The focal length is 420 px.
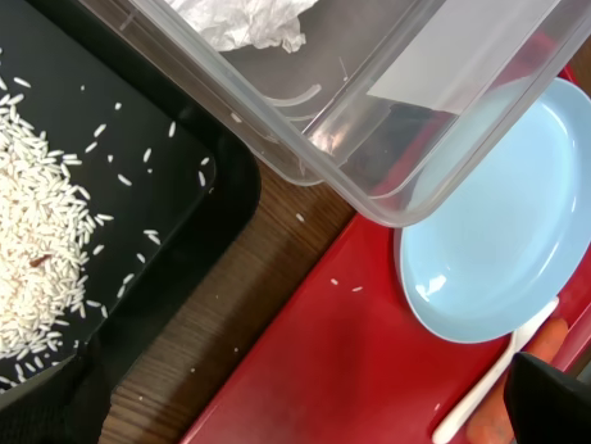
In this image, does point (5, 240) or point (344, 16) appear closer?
point (5, 240)

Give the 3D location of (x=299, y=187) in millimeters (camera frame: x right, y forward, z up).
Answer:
(2, 232, 19)

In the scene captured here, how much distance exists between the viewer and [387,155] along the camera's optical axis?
154 mm

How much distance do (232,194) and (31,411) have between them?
147 millimetres

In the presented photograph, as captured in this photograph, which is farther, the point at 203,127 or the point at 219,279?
the point at 219,279

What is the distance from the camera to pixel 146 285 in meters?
0.213

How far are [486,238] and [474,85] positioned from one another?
180mm

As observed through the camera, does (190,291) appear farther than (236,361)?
No

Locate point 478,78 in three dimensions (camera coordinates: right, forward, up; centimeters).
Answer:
(6.5, 14.6, 5.1)

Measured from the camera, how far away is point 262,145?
21.3cm

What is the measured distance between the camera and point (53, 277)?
19.6cm

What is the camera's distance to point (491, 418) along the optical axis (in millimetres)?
335

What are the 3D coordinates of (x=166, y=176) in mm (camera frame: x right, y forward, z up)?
(-62, 202, 22)

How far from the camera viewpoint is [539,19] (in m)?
0.140

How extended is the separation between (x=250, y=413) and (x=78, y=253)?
14.9cm

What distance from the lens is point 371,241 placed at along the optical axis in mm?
261

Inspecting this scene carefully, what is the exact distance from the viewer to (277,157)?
0.716ft

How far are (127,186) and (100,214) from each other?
0.059 feet

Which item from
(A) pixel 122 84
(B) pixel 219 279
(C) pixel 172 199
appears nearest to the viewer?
(A) pixel 122 84

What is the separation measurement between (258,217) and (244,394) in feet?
0.381

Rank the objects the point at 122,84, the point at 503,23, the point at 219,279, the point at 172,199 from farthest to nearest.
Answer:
1. the point at 219,279
2. the point at 172,199
3. the point at 122,84
4. the point at 503,23

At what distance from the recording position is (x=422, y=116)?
15.7cm

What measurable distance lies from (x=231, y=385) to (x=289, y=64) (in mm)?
188
